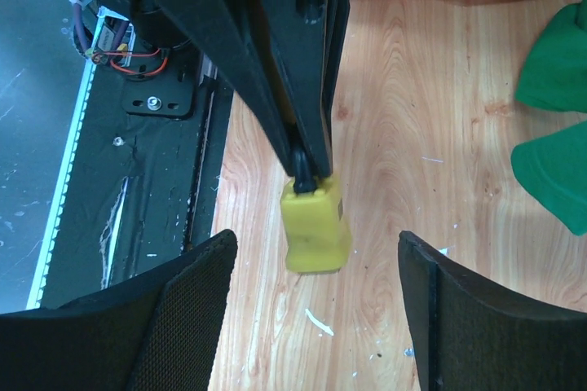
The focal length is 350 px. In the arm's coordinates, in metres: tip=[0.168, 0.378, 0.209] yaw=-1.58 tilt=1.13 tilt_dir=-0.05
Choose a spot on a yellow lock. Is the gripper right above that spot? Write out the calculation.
Yellow lock: pixel (314, 221)
Going straight down, the gripper lands at: (317, 239)
Error right in the image ≈ -0.001 m
Error up in the image ≈ 0.007 m
Image right, in the arm's axes = (cos(yaw), sin(yaw)) = (cos(-1.58), sin(-1.58)) = (-0.009, -1.000)
Image up, in the arm's axes = (-sin(yaw), cos(yaw)) = (1.000, -0.009)
Move = error right · image right + error up · image up = -0.001 · (-0.009, -1.000) + 0.007 · (1.000, -0.009) = (0.007, 0.001) m
Goal = tip + move = (0.168, 0.378) + (0.007, 0.001) = (0.175, 0.379) m
Length of the move = √(0.007² + 0.001²) = 0.007 m
Lined up (within 0.02 m)? 0.007 < 0.02, so yes
